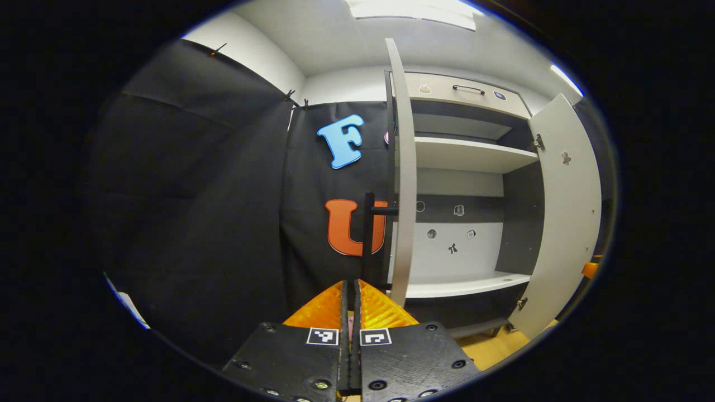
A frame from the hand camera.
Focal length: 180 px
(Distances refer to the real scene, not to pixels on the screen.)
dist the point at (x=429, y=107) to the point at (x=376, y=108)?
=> ~53.1cm
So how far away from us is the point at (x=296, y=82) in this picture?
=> 126.7cm.
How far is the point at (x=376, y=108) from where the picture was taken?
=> Maybe 84.0cm.
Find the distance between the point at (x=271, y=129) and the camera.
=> Close to 67.6cm.
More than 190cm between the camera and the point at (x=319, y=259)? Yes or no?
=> No
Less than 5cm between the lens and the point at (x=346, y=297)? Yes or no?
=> No
